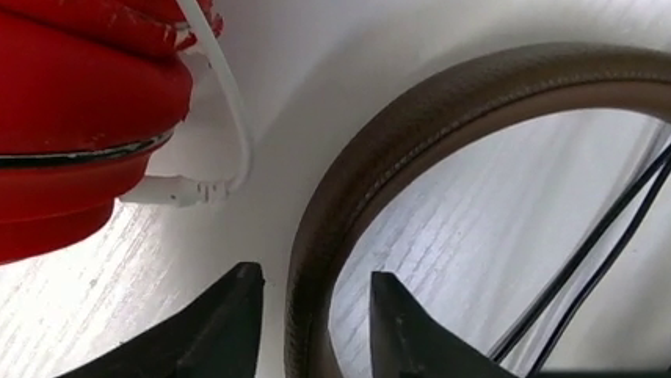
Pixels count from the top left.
How far should the hand move laterally to line up with the brown headband?
a) right 4 centimeters b) left 4 centimeters
Answer: a
How far should the hand move laterally to line up with the headphones @ (21, 11)?
a) right 4 centimeters b) left 4 centimeters
Answer: b
Let me know the depth of the brown headband.
a) 9 centimeters b) 13 centimeters
Answer: b
